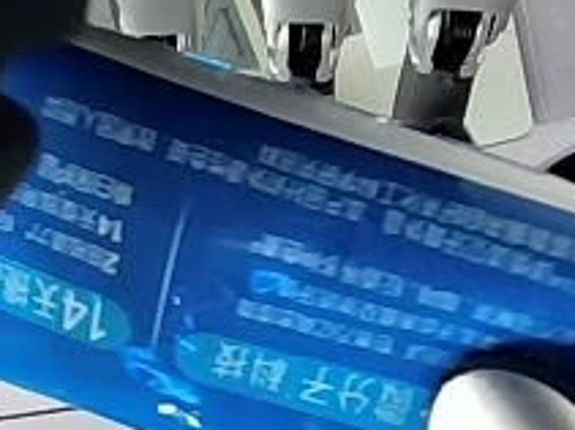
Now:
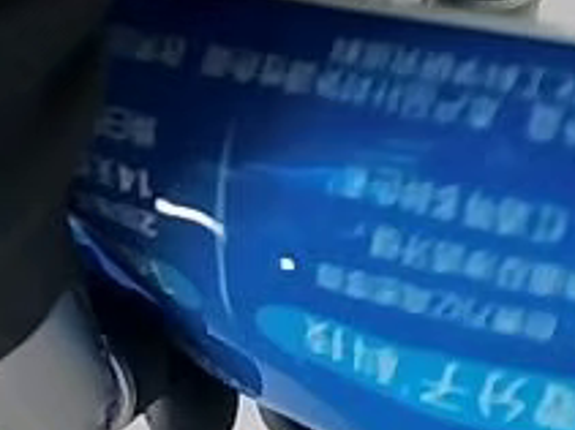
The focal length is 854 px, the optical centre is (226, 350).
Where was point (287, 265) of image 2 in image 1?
moved
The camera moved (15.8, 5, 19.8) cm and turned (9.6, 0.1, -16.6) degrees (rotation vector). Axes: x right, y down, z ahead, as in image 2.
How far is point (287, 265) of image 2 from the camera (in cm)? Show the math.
Match in image 1: it moved, so can't triangulate
Depth ≈ 8.5 cm
